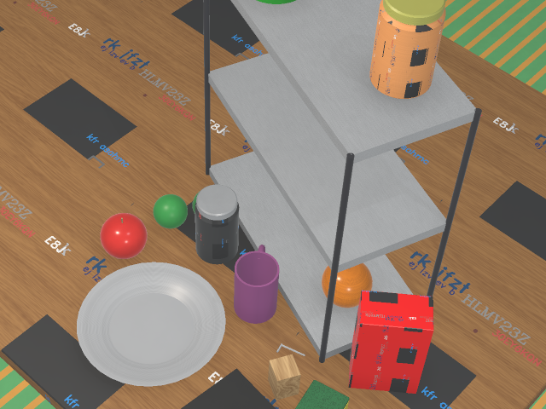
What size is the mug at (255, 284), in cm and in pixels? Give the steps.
True size ≈ 11.7 cm
Edges: (254, 323), (257, 250)
Size in the image = √((257 - 254)² + (323 - 250)²) = 73 px
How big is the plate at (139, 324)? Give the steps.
True size ≈ 22.3 cm
Edges: (77, 324), (224, 324)
Size in the image = 224 - 77 = 147 px
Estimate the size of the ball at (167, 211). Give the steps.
True size ≈ 5.5 cm
Edges: (153, 211), (187, 211)
Size in the image = 187 - 153 = 34 px
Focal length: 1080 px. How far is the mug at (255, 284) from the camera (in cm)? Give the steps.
Depth = focal length · true size / size in the image = 1080 · 11.7 / 73 = 173.1 cm
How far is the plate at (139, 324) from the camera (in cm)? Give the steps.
Depth = focal length · true size / size in the image = 1080 · 22.3 / 147 = 163.8 cm
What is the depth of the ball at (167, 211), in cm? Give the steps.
Depth = focal length · true size / size in the image = 1080 · 5.5 / 34 = 174.7 cm
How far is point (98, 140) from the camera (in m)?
1.91
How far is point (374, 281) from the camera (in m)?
1.71
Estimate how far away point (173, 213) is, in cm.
174.3
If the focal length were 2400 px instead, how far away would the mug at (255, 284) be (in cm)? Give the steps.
Depth = focal length · true size / size in the image = 2400 · 11.7 / 73 = 384.7 cm
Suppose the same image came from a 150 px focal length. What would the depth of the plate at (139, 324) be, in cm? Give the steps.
Depth = focal length · true size / size in the image = 150 · 22.3 / 147 = 22.8 cm
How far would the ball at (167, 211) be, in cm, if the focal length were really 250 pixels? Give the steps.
Depth = focal length · true size / size in the image = 250 · 5.5 / 34 = 40.4 cm
